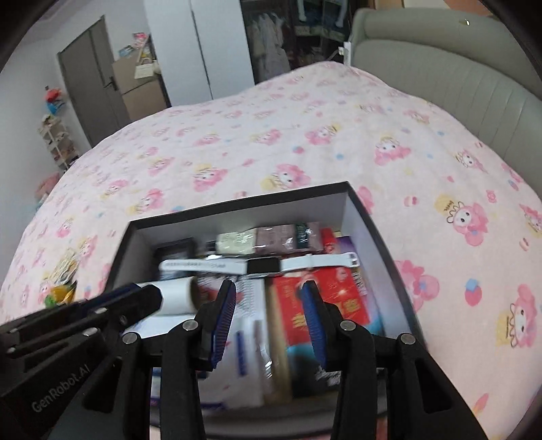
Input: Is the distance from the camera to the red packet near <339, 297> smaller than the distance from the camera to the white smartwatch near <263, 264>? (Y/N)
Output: Y.
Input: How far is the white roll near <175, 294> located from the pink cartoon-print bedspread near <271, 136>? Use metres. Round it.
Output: 0.47
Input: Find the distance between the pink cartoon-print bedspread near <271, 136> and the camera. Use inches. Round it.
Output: 21
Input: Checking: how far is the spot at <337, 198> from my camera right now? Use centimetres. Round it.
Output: 25
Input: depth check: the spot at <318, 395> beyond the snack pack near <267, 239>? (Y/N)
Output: N.
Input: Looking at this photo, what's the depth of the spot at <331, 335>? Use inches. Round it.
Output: 3
